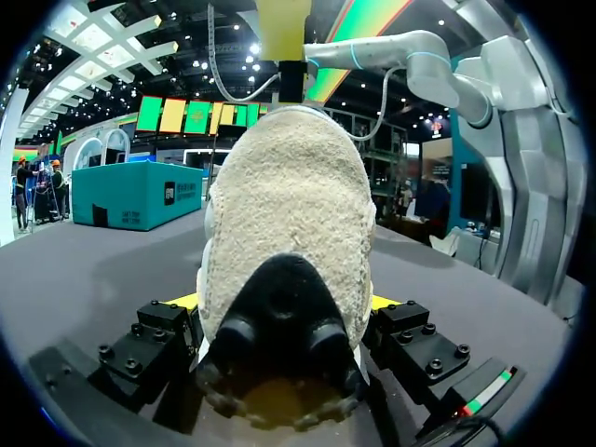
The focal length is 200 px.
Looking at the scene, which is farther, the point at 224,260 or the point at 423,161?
the point at 423,161

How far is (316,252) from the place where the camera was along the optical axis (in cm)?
6.5

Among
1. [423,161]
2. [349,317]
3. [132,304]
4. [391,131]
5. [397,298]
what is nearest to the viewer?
[349,317]

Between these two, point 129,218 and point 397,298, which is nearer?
point 397,298

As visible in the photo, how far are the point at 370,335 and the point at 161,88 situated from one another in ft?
23.00

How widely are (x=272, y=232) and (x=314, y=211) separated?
1.6 centimetres

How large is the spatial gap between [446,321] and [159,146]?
20.669 ft

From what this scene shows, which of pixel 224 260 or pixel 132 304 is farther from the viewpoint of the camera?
pixel 132 304

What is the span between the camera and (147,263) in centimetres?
19.3

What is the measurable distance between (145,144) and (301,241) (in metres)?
6.49

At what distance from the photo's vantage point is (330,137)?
0.264 ft

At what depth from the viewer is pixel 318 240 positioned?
6.7 cm

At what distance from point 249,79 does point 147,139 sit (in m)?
3.46

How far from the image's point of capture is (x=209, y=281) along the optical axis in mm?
65

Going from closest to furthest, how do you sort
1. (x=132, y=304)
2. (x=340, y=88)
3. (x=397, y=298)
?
1. (x=132, y=304)
2. (x=397, y=298)
3. (x=340, y=88)

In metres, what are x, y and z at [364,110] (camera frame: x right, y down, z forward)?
(2.140, -3.318, 4.842)

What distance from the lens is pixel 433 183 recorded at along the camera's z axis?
331.2cm

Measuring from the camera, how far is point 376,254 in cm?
31.1

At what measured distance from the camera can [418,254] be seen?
12.69 inches

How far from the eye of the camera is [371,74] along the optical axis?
361.7cm

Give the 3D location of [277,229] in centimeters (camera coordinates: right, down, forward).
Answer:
(-0.5, 0.2, 6.8)

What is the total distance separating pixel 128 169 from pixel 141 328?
0.38 m

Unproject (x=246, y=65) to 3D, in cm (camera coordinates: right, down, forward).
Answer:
(-124.0, -428.3, 399.5)
